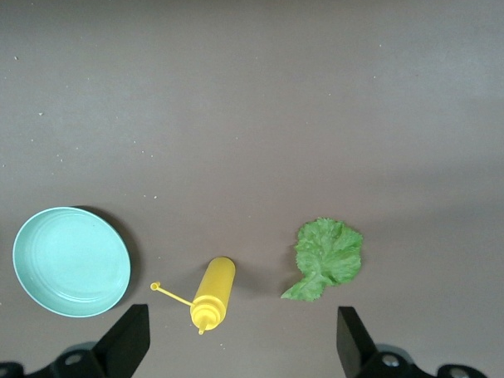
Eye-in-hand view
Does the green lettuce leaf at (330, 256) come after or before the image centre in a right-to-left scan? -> before
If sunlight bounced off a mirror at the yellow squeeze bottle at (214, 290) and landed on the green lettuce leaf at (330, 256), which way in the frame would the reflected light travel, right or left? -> right
